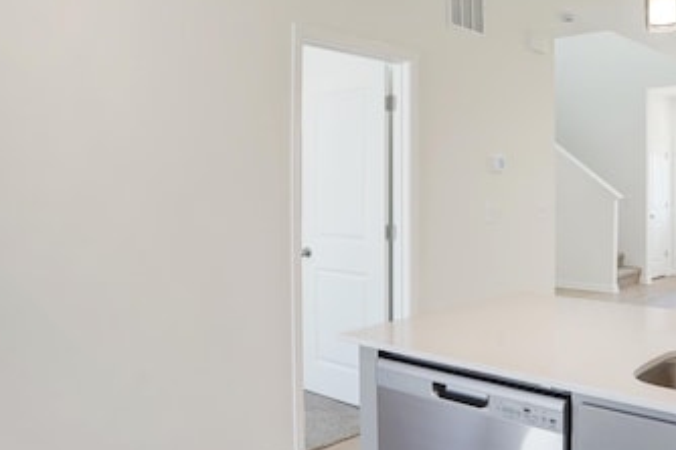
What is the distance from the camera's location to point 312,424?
3646 millimetres

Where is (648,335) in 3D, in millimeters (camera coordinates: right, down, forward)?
(898, 319, 1843)

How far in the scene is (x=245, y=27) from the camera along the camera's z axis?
2.86 m

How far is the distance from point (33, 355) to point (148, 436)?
0.54 metres

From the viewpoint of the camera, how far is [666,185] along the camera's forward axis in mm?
9038

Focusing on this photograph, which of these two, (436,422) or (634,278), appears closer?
(436,422)

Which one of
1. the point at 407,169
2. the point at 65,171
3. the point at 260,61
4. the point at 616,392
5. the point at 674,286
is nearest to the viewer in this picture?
the point at 616,392

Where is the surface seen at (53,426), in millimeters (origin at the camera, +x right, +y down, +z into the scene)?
(-950, 683, 2432)

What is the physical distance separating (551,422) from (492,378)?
0.61ft

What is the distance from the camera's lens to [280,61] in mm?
2966

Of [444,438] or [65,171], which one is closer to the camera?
[444,438]

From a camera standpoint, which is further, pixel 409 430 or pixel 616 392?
pixel 409 430

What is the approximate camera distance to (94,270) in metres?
2.50

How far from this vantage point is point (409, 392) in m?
1.81

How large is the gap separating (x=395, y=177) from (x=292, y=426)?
1374 millimetres

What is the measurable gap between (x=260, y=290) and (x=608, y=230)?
5.85 metres

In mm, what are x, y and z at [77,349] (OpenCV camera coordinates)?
(-890, 432, 2477)

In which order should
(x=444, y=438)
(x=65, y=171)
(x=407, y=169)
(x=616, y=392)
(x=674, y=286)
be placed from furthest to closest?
(x=674, y=286) → (x=407, y=169) → (x=65, y=171) → (x=444, y=438) → (x=616, y=392)

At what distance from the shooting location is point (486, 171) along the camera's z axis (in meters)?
4.01

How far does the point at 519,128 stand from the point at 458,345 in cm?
276

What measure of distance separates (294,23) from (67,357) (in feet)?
5.36

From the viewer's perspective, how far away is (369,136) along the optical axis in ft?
12.2

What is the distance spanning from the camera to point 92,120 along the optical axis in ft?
8.11
